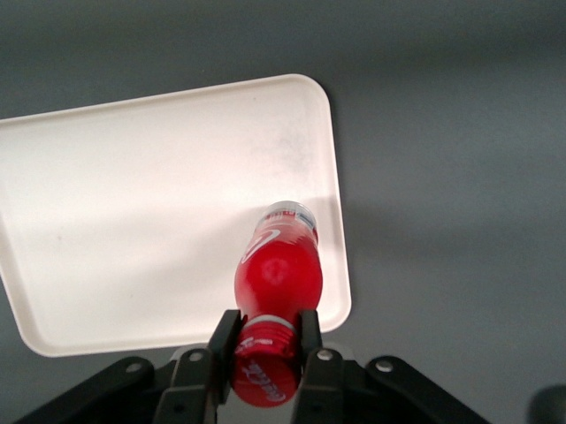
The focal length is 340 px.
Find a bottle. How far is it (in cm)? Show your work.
Position in the image: (278, 283)
Endpoints: (236, 302), (317, 305)
Size in pixels = sqrt((317 - 236)^2 + (305 - 302)^2) = 81 px
Physical size: about 4.0 cm
Distance from the camera = focal length * physical size / size in pixels = 340 * 4.0 / 81 = 16.8 cm
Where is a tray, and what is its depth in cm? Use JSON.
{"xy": [134, 200], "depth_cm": 35.7}
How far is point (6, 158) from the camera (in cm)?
35.3
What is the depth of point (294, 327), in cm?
13.7
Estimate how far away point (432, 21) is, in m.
0.312
